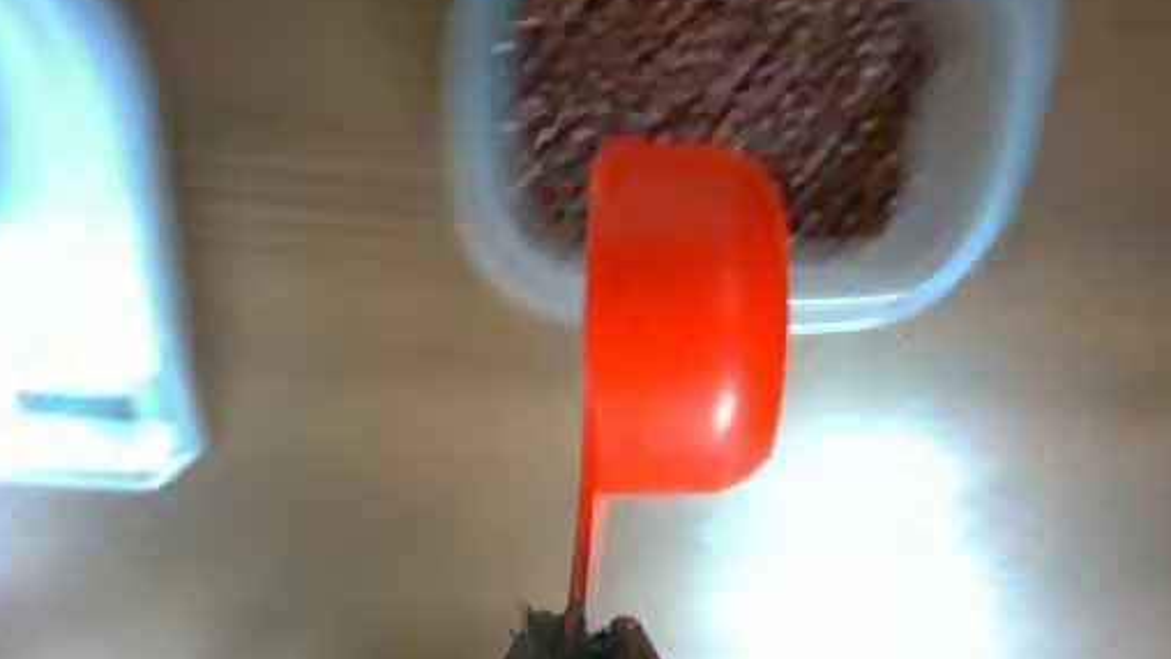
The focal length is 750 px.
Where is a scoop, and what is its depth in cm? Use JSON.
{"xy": [685, 233], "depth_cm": 11.2}
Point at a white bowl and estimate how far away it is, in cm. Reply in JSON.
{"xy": [987, 3], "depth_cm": 20.3}
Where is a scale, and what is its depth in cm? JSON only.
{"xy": [26, 332], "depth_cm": 28.3}
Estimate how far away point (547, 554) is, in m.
0.35
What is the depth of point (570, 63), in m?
0.22
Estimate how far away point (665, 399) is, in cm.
11.1
